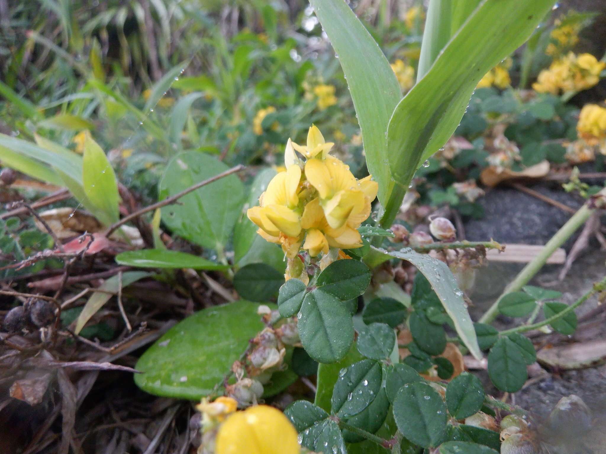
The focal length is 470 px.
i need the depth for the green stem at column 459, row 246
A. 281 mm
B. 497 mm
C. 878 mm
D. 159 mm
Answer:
D
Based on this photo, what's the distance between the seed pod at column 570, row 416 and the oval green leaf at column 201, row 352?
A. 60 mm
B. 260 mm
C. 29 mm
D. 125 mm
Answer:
D
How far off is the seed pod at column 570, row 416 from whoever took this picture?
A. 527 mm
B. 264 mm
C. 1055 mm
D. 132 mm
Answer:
D
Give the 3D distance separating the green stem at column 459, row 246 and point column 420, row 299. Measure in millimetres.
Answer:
25 mm
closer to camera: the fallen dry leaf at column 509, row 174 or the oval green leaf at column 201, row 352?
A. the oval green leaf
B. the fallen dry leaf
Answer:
A
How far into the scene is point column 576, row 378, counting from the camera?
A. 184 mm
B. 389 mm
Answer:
A
